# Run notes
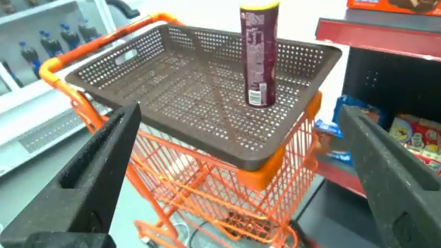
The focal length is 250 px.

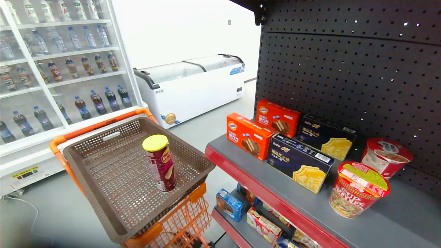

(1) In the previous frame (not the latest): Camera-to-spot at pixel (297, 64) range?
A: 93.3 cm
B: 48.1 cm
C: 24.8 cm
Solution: B
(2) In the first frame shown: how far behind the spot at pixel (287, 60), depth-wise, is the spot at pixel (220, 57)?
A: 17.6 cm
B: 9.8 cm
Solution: B
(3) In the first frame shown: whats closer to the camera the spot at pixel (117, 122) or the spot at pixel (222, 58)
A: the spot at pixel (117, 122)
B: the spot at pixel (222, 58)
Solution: A
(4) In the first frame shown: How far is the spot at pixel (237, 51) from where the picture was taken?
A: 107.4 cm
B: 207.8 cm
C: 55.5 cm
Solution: C
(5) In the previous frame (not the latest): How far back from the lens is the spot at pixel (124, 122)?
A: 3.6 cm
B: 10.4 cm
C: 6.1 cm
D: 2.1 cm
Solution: B
